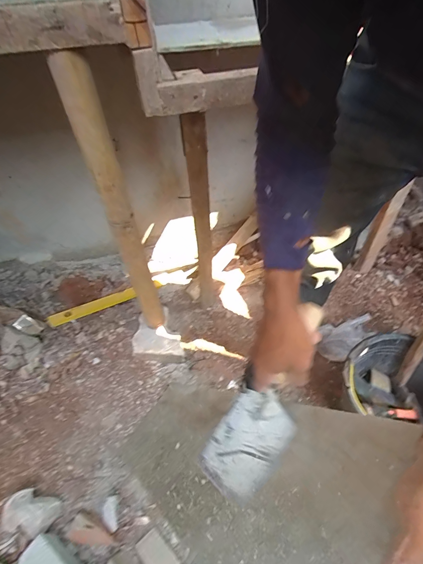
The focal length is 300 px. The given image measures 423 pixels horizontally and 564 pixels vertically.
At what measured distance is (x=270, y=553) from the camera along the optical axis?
1.031 feet

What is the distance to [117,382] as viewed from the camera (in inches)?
38.70

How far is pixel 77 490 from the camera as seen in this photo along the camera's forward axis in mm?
774

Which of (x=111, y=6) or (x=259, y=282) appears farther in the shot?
(x=259, y=282)

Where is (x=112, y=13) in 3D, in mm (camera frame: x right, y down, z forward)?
(-148, -404, 457)

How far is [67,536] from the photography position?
2.297 ft

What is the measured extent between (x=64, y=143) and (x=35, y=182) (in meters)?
0.181

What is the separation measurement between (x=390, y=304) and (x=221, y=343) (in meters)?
0.652

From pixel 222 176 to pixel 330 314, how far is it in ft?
2.358

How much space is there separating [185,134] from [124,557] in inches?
37.75

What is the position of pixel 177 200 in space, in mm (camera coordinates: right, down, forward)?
(-151, -362, 1330)

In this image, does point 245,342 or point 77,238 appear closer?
point 245,342

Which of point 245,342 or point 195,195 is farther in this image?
point 245,342

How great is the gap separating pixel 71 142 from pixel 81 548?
1230 millimetres

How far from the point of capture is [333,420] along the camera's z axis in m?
0.387

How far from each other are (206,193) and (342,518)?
69.2 centimetres

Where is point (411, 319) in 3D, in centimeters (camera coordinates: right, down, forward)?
(71.5, 13.4, 104.1)

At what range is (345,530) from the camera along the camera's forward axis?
11.01 inches

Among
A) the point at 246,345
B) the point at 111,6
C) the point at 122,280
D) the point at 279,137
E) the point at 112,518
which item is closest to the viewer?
the point at 279,137

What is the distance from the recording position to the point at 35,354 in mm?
1061

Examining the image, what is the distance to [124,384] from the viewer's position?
97.5 cm

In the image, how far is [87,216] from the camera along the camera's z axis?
4.243ft

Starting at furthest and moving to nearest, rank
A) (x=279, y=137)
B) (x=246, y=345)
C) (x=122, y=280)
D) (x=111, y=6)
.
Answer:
1. (x=122, y=280)
2. (x=246, y=345)
3. (x=111, y=6)
4. (x=279, y=137)
